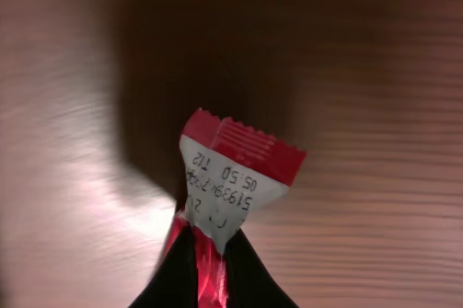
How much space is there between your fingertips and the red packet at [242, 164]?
3.6 cm
